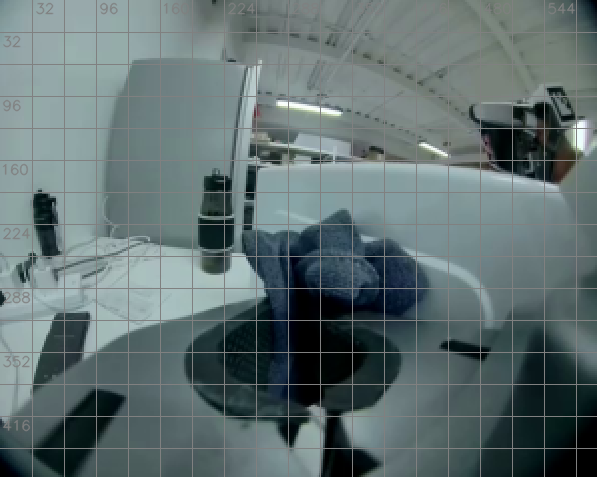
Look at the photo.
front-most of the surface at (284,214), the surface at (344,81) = The surface at (284,214)
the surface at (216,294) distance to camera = 335mm
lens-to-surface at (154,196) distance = 453mm
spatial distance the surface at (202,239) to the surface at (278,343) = 365mm
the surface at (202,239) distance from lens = 370mm
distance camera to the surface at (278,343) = 90mm
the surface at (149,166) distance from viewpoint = 412mm
